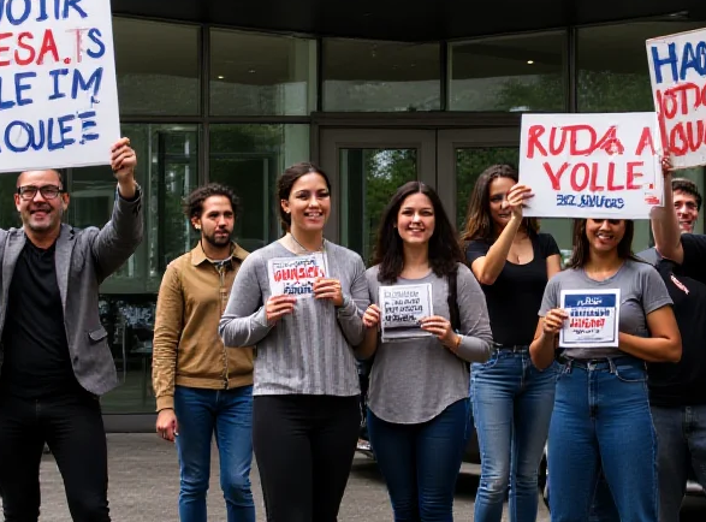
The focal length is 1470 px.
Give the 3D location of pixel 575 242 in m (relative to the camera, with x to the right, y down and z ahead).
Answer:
(1.04, -0.09, 6.85)

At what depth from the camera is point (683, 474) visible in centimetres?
704

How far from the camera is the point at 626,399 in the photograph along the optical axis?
6.46 metres

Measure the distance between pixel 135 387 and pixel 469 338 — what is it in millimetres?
8886

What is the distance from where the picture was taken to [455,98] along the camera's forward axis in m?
15.1

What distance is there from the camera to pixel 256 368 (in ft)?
20.6

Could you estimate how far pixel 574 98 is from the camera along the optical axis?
1483cm

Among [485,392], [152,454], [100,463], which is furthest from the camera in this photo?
[152,454]

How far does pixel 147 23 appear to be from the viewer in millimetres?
14684

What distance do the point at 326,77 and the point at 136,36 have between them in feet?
6.49

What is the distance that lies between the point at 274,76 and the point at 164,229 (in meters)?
1.94

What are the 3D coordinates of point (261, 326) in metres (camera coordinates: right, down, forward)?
(-0.38, 0.27, 6.15)

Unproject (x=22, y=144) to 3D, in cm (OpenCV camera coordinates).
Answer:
(-141, -50, 631)

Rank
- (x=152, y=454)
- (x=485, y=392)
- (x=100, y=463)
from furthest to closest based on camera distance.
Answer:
(x=152, y=454), (x=485, y=392), (x=100, y=463)

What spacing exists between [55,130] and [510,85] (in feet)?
30.4

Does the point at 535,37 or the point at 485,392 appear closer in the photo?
the point at 485,392

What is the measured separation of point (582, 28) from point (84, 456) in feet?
32.1

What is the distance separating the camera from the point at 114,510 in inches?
406

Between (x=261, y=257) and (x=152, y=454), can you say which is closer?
(x=261, y=257)

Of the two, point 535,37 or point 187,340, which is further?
point 535,37

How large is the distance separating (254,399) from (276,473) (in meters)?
0.37

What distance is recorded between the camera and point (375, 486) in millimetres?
11194

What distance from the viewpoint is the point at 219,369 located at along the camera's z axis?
24.6 ft
